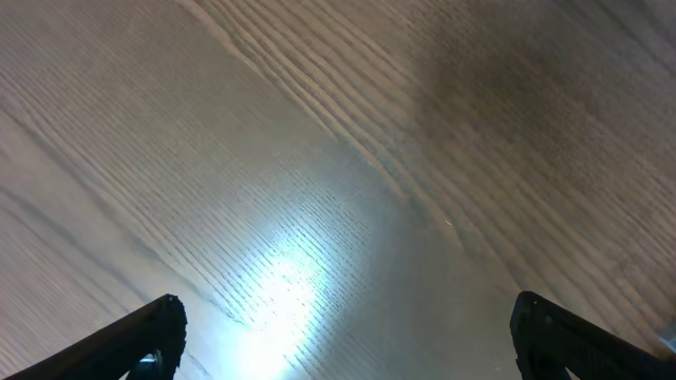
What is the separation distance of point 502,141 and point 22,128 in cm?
44.1

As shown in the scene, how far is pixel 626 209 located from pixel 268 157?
11.30 inches

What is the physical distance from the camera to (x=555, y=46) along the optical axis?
257mm

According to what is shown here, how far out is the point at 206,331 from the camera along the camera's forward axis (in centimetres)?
32.0

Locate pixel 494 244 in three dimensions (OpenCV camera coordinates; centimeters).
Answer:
(12.5, 4.3, 27.6)

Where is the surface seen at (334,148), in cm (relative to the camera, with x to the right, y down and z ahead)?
(-0.5, -3.6, 28.8)

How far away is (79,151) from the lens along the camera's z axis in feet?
1.06

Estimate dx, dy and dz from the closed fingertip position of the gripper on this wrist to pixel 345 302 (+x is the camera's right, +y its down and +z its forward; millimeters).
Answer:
(6, 63, 203)

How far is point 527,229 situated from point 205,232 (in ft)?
0.90

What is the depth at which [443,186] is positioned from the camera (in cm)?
27.8

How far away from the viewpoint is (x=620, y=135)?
256mm

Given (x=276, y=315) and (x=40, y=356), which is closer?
(x=276, y=315)

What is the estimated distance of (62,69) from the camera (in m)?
0.32

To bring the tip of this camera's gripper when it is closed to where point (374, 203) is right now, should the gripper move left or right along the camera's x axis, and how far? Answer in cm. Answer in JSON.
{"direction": "right", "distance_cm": 2.9}

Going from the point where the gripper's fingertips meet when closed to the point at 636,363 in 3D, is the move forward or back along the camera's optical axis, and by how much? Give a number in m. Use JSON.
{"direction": "back", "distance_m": 0.038}

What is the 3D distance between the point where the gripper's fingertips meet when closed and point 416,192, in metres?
0.20

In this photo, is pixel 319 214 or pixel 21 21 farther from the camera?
pixel 21 21

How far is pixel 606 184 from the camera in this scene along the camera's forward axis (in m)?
0.26

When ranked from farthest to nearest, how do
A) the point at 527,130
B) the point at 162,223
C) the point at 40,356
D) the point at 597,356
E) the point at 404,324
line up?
1. the point at 40,356
2. the point at 162,223
3. the point at 404,324
4. the point at 527,130
5. the point at 597,356

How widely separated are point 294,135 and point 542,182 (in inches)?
7.99

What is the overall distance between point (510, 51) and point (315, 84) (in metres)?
0.15

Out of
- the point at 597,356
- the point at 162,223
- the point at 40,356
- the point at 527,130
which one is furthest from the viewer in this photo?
the point at 40,356

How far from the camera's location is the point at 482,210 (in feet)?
0.90

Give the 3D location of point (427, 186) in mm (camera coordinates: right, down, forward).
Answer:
(71, -4, 280)

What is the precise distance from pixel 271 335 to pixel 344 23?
0.28 meters

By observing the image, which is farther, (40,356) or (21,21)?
(40,356)

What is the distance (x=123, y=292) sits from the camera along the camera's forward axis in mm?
330
